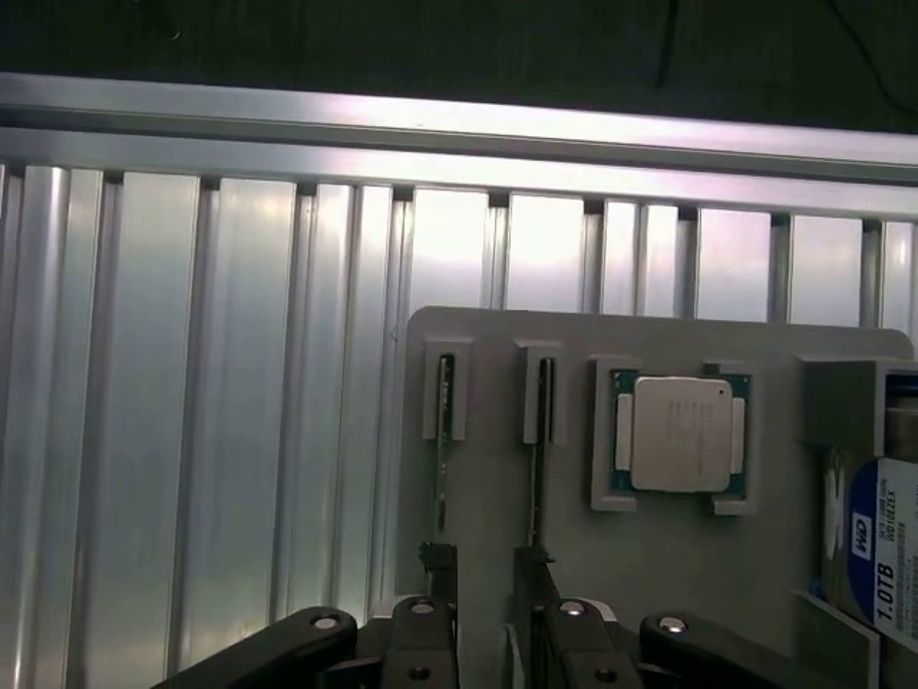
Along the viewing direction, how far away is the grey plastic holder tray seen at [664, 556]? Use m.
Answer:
~0.22 m
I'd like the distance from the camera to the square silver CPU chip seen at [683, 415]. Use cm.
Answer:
~21 cm
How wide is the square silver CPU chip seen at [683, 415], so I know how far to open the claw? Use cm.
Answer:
~4 cm
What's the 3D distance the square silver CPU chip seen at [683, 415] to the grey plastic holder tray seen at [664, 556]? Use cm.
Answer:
~6 cm
